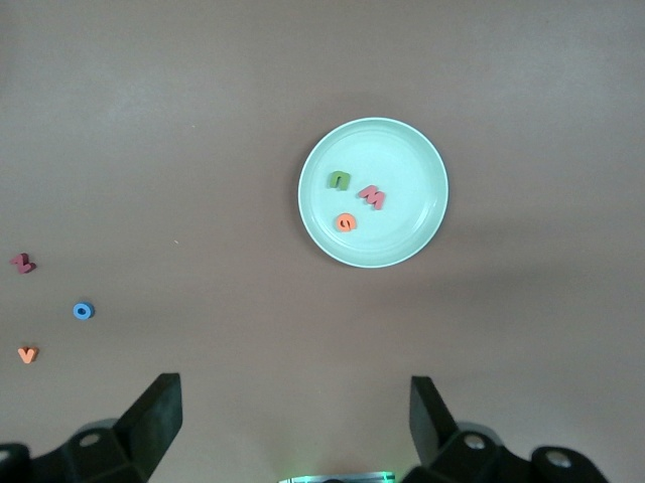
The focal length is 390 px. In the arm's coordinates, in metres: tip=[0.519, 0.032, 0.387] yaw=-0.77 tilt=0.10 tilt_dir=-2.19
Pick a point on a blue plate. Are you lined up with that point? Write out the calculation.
Blue plate: pixel (384, 153)
Spot straight below the gripper: (309, 230)
Error right in the image ≈ 0.101 m
Error up in the image ≈ 0.099 m
Image right, in the arm's axes = (cos(yaw), sin(yaw)) = (cos(-0.77), sin(-0.77)) = (0.718, -0.696)
Image up, in the arm's axes = (-sin(yaw), cos(yaw)) = (0.696, 0.718)
Move = error right × image right + error up × image up = 0.101 × (0.718, -0.696) + 0.099 × (0.696, 0.718) = (0.141, 0.001) m
New position = tip + move = (0.519, 0.032) + (0.141, 0.001) = (0.660, 0.033) m
Distance to move = √(0.141² + 0.001²) = 0.141 m
Lined up (within 0.02 m)? 0.141 ≥ 0.02, so no
